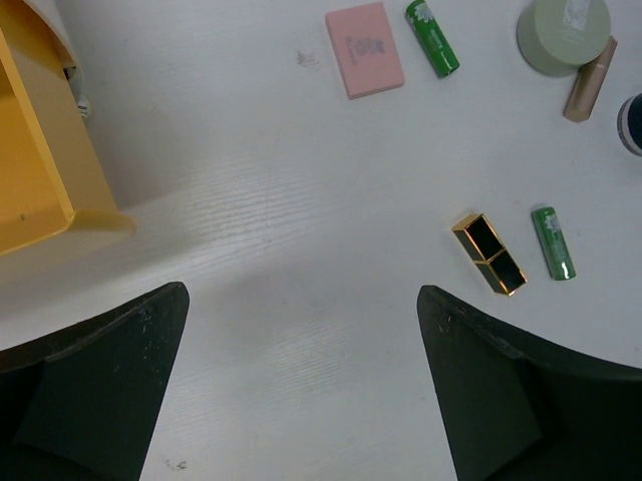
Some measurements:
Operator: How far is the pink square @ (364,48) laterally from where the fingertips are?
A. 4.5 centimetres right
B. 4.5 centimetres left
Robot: A. 4.5 centimetres right
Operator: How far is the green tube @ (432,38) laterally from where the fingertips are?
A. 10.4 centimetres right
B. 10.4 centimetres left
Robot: A. 10.4 centimetres right
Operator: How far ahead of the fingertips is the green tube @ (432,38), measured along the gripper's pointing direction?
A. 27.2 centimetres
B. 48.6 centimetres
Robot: A. 27.2 centimetres
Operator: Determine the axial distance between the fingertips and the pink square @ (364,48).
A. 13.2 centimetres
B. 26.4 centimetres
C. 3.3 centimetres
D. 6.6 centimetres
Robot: B. 26.4 centimetres
